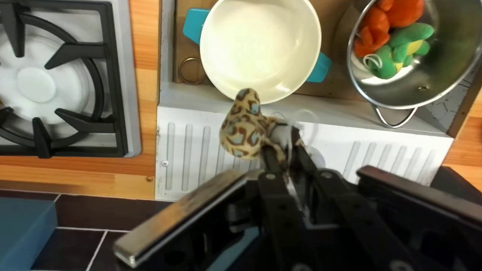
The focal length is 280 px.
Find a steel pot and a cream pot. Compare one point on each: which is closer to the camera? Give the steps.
Steel pot: at (448, 81), depth ≈ 28.7 cm
Cream pot: at (260, 49), depth ≈ 33.0 cm
Comparison: 28.7 < 33.0
Closer to the camera: steel pot
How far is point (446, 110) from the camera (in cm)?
31.5
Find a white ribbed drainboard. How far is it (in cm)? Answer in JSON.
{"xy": [188, 151], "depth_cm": 29.4}
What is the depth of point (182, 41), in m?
0.33
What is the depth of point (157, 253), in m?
0.08
